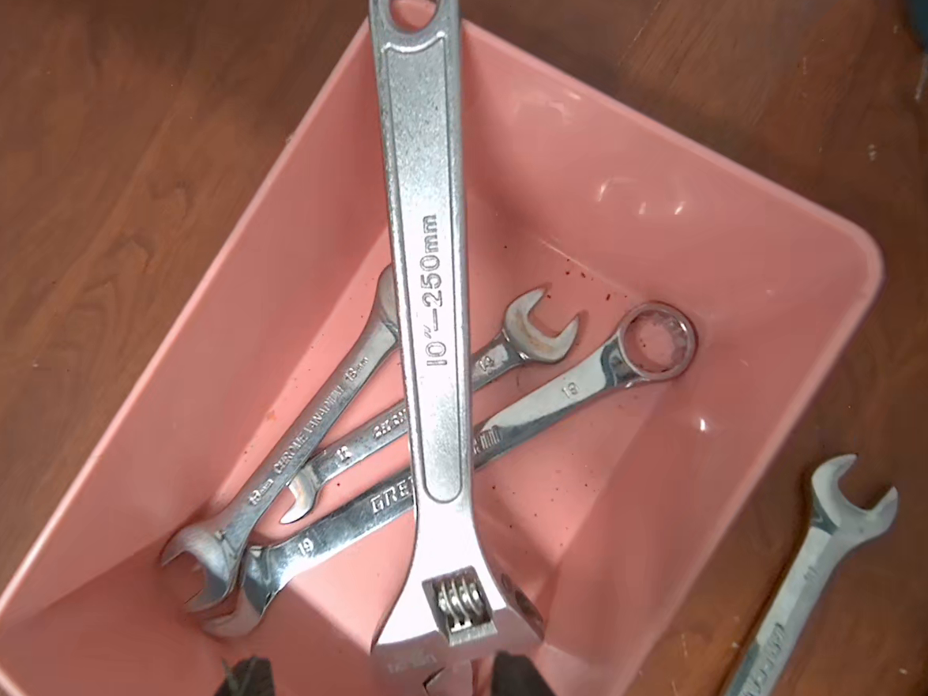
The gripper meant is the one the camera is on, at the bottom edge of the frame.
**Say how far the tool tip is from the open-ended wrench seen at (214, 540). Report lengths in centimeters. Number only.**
15.7

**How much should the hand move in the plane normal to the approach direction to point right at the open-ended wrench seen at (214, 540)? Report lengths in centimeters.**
left: 7.9 and down: 6.9

